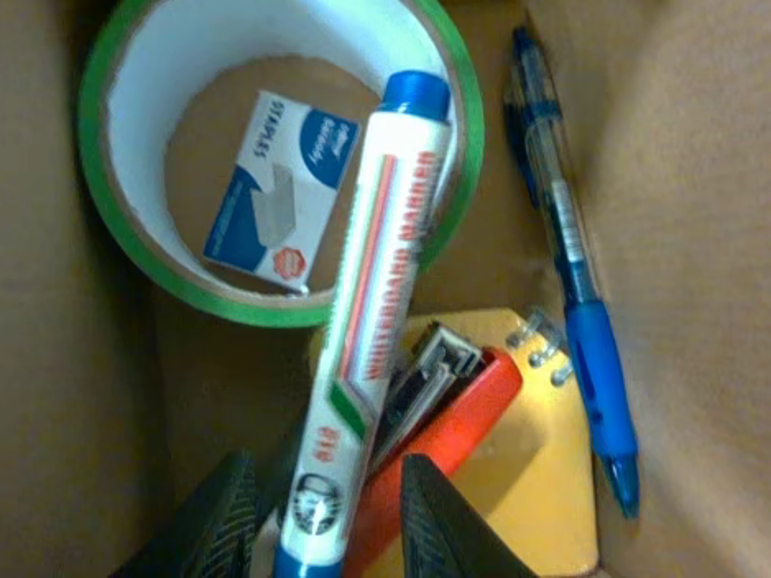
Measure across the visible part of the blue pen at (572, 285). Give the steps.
Actual size: about 14.7 cm
Opposite edges: (512, 34), (628, 517)
Apparent size = sqrt((628 - 512)^2 + (517 - 34)^2) = 497 px
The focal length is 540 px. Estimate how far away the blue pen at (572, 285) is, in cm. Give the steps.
Distance = focal length * actual size / apparent size = 540 * 14.7 / 497 = 16.0 cm
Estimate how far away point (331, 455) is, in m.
0.104
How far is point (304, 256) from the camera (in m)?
0.151
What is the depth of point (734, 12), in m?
0.098
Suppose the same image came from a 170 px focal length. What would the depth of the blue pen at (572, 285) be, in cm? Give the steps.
Distance = focal length * actual size / apparent size = 170 * 14.7 / 497 = 5.0 cm
